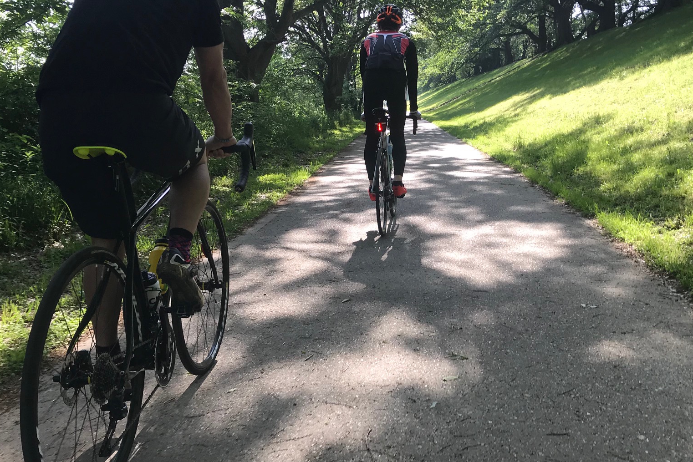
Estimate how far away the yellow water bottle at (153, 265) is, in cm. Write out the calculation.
Endpoints: (162, 237), (162, 294)
Real size ≈ 23.8 cm
Size in the image = 294 - 237 = 57 px
Focal length ≈ 510 px
Distance from the camera = focal length × real size / size in the image = 510 × 23.8 / 57 = 212.9 cm
